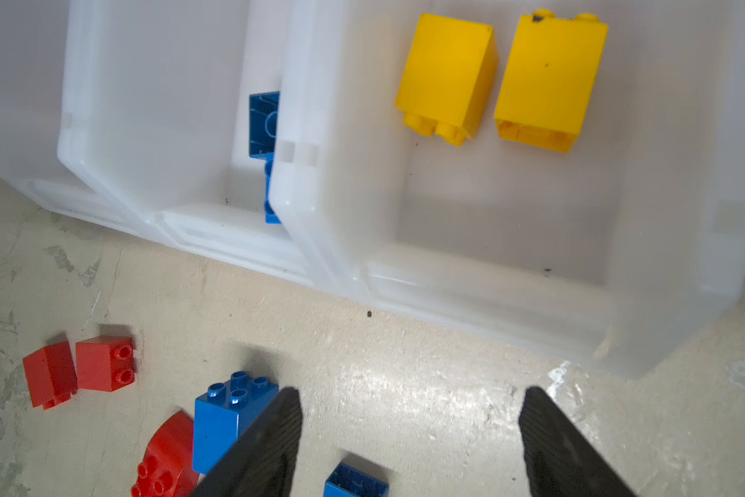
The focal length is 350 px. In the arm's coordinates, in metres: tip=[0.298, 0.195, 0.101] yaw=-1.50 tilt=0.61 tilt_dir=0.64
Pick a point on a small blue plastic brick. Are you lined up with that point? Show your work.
Small blue plastic brick: at (354, 494)
Where the gripper would land if it went straight down: (468, 326)
Error right in the picture ≈ -0.059 m
Error up in the picture ≈ -0.084 m
Picture right, in the arm's axes = (cos(yaw), sin(yaw)) = (cos(-1.50), sin(-1.50)) = (0.071, -0.997)
Picture up, in the arm's axes = (-sin(yaw), cos(yaw)) = (0.997, 0.071)
Move = error right × picture right + error up × picture up = -0.059 × (0.071, -0.997) + (-0.084) × (0.997, 0.071) = (-0.088, 0.053) m
New position = tip + move = (0.298, 0.195) + (-0.088, 0.053) = (0.210, 0.248) m
Distance to move = √((-0.088)² + 0.053²) = 0.103 m
Lined up (within 0.02 m)? 0.103 ≥ 0.02, so no
